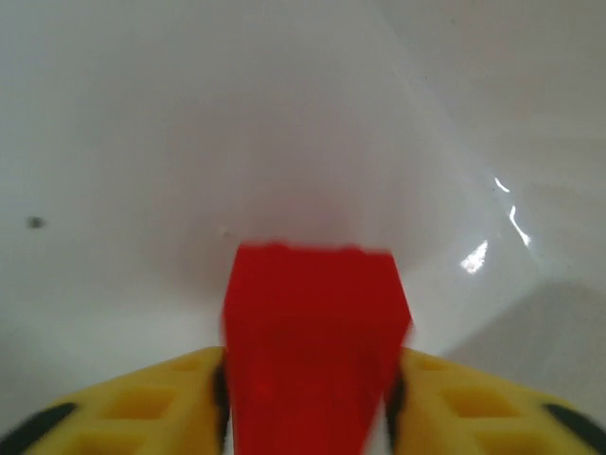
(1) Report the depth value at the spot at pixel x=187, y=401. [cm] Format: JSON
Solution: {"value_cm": 6.4}
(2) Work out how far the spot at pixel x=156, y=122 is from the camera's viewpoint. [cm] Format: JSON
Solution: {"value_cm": 9.0}
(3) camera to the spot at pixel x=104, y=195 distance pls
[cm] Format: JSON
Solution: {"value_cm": 9.5}
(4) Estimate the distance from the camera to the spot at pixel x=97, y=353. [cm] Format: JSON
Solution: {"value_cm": 11.0}
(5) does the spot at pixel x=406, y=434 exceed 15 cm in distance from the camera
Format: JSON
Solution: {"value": false}
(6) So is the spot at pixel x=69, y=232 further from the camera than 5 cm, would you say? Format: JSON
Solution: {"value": true}
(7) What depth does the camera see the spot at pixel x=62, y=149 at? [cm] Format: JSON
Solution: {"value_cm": 9.1}
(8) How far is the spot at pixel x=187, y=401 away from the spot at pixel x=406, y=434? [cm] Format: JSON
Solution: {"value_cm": 4.3}
